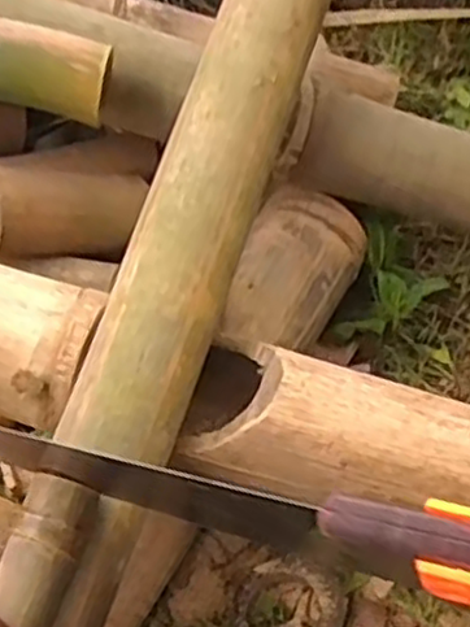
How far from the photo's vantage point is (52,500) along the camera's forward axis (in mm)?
422

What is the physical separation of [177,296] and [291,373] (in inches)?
3.11

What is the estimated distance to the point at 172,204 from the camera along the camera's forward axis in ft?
1.659

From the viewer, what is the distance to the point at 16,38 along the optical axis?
1.849 ft

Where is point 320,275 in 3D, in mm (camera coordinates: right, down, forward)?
(64, -25, 652)

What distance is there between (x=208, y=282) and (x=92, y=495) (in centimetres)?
14.2

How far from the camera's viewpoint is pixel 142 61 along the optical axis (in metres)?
0.618

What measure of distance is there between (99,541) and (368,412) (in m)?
0.170

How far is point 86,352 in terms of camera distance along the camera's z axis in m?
0.492

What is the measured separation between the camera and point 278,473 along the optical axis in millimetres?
490

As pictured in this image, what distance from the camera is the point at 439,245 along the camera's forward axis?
75.7 centimetres

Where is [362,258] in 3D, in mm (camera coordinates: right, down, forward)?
(101, -40, 683)

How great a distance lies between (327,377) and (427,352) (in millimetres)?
214

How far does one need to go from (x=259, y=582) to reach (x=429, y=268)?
32.4cm

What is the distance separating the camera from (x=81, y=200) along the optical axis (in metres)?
0.632

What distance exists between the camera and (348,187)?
66.0 centimetres

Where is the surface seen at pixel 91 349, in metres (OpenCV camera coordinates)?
(-0.080, 0.022, 0.485)
